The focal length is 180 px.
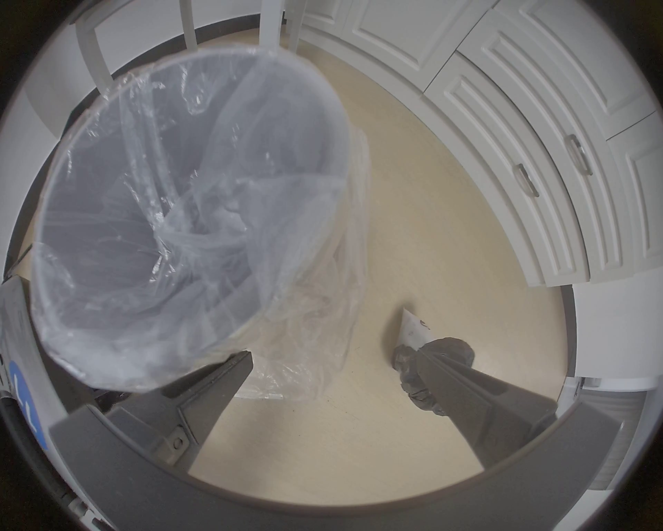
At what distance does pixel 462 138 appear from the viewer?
408mm

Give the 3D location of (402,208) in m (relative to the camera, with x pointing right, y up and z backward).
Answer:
(0.155, 0.126, -0.371)

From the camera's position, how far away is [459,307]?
1.204 feet

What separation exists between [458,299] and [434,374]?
38.8 cm

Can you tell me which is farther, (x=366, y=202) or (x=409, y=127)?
(x=409, y=127)

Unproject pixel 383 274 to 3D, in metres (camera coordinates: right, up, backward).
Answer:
(0.097, -0.016, -0.333)

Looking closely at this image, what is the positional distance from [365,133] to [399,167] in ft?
0.41

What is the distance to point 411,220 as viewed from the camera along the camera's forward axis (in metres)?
0.37

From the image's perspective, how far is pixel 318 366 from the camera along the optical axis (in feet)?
0.91

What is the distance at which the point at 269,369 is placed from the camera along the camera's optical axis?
257 millimetres

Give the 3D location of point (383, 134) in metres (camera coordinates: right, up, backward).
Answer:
(0.138, 0.353, -0.406)

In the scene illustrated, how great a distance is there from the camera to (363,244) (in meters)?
0.33

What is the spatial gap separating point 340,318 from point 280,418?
212mm

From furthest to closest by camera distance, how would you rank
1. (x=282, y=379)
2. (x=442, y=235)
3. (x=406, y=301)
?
(x=442, y=235) > (x=406, y=301) > (x=282, y=379)

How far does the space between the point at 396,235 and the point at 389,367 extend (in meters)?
0.26

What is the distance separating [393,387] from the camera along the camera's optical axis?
0.30m

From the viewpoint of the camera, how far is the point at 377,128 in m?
0.41

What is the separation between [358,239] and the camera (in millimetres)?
331

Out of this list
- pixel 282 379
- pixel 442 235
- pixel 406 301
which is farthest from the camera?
pixel 442 235

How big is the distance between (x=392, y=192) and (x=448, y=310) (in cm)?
29.6

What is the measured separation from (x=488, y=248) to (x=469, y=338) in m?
0.28

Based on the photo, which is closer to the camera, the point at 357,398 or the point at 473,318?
the point at 357,398

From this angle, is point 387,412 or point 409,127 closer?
point 387,412
